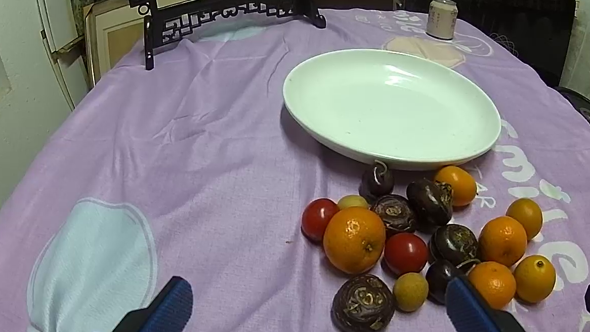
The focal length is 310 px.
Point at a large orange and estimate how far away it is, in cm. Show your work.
Location: (354, 240)
Edge pixels: (338, 270), (369, 209)
Apparent span = √((369 − 338)² + (270 − 209)²) = 68 px
Physical span ≈ 4.5 cm
Distance = focal length × physical span / apparent span = 310 × 4.5 / 68 = 20.5 cm
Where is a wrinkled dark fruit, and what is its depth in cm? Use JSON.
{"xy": [364, 306], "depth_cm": 17.6}
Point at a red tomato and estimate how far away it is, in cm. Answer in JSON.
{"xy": [407, 254], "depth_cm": 20.1}
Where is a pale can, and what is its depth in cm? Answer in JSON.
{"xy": [442, 17], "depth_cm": 56.2}
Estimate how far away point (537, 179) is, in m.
0.28
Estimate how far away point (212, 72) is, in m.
0.44
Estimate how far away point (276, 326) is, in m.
0.18
